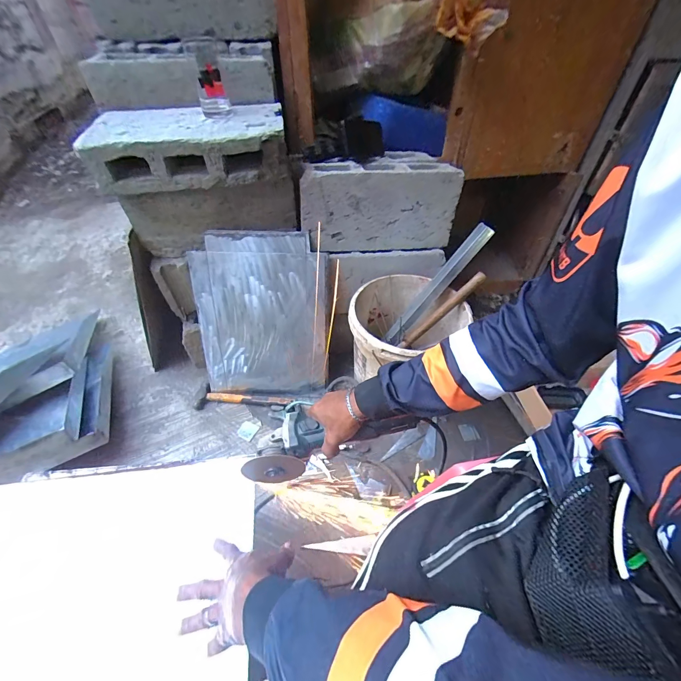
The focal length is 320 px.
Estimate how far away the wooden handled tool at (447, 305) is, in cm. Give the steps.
Opposite edges: (400, 347), (485, 274)
Real span across the view ≈ 28.1 cm
Span in pixels = √((485 - 400)² + (347 - 274)²) = 112 px
Depth = focal length · real span / span in pixels = 320 · 28.1 / 112 = 80.3 cm
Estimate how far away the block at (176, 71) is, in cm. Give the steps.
Opposite edges: (81, 75), (274, 66)
Real span across the view ≈ 43.1 cm
Span in pixels = √((274 - 81)² + (75 - 66)²) = 193 px
Depth = focal length · real span / span in pixels = 320 · 43.1 / 193 = 71.5 cm
